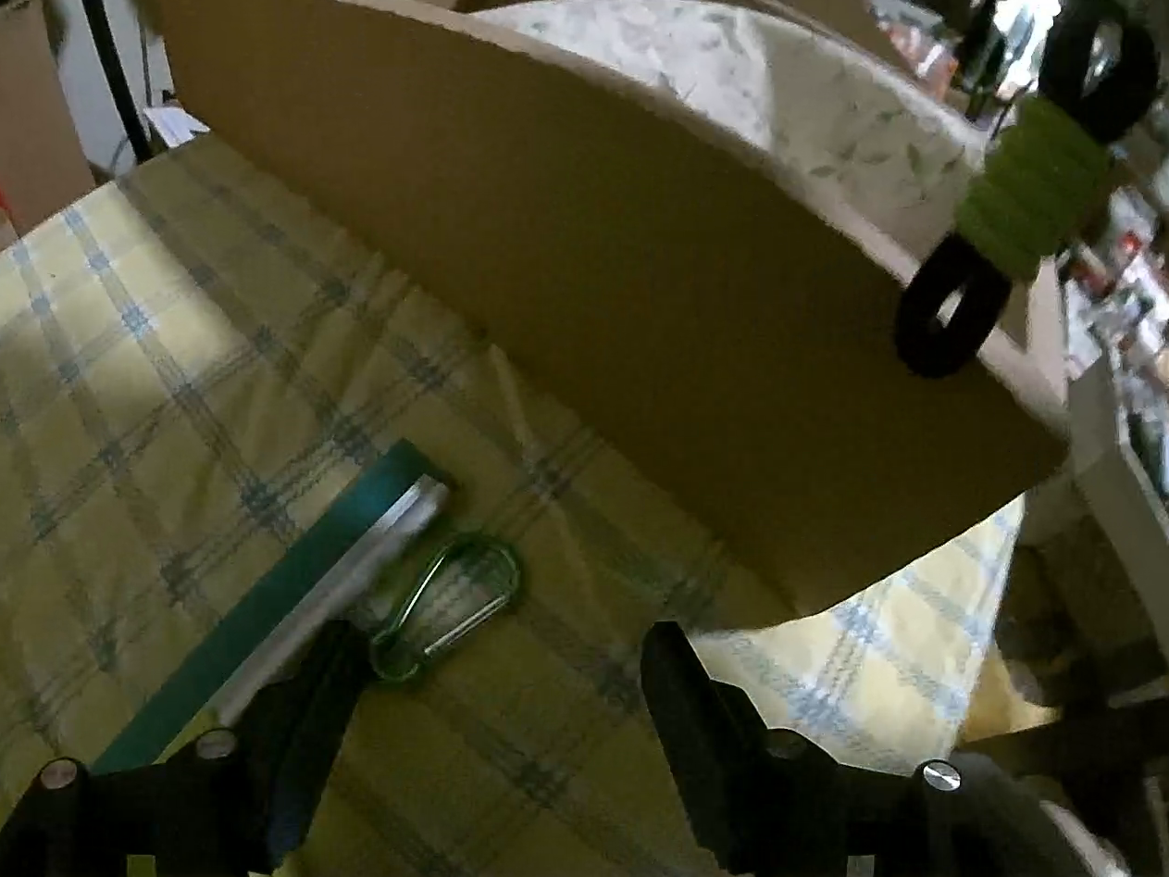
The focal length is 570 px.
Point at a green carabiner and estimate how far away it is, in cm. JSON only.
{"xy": [451, 602], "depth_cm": 13.1}
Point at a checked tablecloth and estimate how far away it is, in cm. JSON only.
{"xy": [135, 333], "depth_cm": 15.8}
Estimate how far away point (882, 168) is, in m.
0.150
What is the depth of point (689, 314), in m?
0.104
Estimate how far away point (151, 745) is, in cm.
10.2
